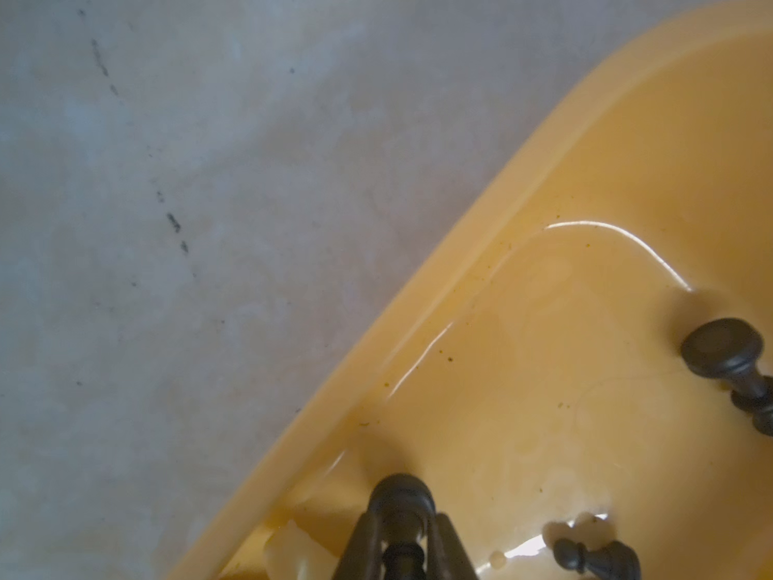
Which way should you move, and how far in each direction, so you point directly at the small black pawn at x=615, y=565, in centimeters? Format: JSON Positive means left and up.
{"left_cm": -7.3, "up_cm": -2.8}
